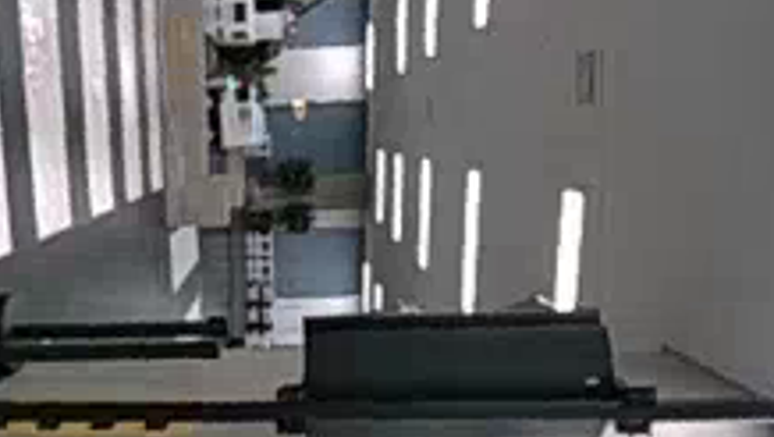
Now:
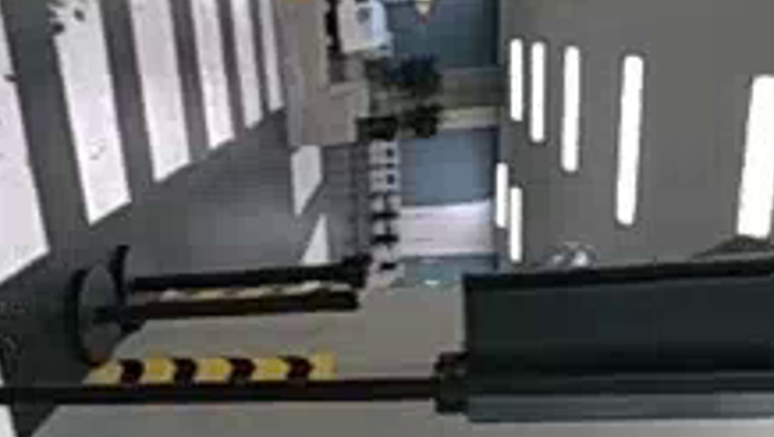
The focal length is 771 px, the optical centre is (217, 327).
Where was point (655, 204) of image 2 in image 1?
[489, 300]
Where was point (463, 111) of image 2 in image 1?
[333, 212]
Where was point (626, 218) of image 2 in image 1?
[468, 311]
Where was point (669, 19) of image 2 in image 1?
[501, 140]
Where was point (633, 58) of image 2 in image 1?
[474, 172]
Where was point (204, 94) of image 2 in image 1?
[88, 166]
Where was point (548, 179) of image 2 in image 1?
[405, 276]
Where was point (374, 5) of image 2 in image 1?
[254, 106]
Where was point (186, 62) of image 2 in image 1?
[74, 135]
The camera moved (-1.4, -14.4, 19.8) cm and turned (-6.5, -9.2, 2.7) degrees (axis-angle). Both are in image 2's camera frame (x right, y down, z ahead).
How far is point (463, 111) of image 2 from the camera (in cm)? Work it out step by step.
In image 1: (333, 212)
Lens distortion: small
Without the rotation = (333, 212) rotated by (6.5, 9.2, -2.7) degrees = (460, 105)
Parallax in y = 105 - 111 = -6 px, too small to triangulate
Depth by eye: about 1197.9 cm
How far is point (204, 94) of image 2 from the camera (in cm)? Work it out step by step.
In image 1: (88, 166)
Lens distortion: small
Without the rotation = (88, 166) rotated by (6.5, 9.2, -2.7) degrees = (201, 79)
Parallax in y = 79 - 94 = -15 px
Pixels from centre = 79 - 327 = -248 px
Depth = (focal length * move down - pixels from centre * move ahead) / parallax = (771 * (-14.4) - (-248) * 19.8) / (-15) = (-11102.4 - (-4910.4)) / (-15) = -6192 / (-15) = 412.8 cm
